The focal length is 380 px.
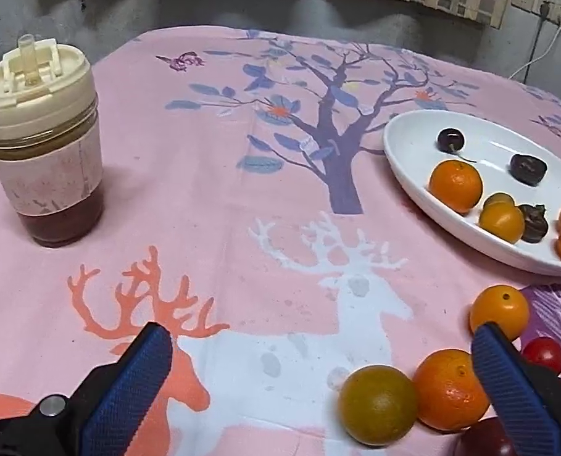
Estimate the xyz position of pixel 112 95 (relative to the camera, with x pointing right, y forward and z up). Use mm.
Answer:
(-200, 394, 152)

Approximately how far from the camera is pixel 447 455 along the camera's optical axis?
150 millimetres

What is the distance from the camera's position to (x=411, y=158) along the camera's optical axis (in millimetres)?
345

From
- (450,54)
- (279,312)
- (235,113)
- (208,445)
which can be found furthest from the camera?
(450,54)

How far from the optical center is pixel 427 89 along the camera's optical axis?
0.512 metres

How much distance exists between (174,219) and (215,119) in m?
0.156

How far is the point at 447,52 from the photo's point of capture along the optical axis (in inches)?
40.36

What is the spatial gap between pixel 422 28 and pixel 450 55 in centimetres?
13.5

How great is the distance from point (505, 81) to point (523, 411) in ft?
2.629

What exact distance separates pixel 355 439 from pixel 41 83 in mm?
246

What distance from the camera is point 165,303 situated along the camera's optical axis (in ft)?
0.681

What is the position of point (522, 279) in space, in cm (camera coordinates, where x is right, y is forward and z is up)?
(18.1, 24.3, -4.0)

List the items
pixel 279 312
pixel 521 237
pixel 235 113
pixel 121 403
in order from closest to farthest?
pixel 121 403
pixel 279 312
pixel 521 237
pixel 235 113

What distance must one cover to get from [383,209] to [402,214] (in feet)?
0.050

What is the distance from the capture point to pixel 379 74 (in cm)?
52.9

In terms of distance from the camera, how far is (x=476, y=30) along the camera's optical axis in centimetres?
96.6

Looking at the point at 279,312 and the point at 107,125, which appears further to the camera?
the point at 107,125

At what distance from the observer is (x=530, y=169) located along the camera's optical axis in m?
0.341

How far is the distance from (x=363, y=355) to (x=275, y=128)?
0.844 feet

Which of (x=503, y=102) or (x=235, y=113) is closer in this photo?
(x=235, y=113)

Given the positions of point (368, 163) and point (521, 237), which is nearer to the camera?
point (521, 237)

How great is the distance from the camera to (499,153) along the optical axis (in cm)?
38.3

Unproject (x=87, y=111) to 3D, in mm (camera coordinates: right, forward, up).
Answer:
(-117, 200, 68)
